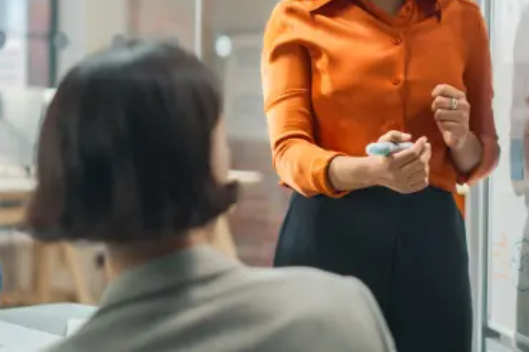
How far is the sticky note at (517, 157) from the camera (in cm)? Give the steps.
Edges: (516, 138), (517, 181)
True span ~ 8.2 cm
Span in pixels = sqrt((517 - 516)**2 + (181 - 138)**2) = 43 px
Focal length ~ 970 px
Depth = focal length * true span / span in pixels = 970 * 8.2 / 43 = 185.0 cm
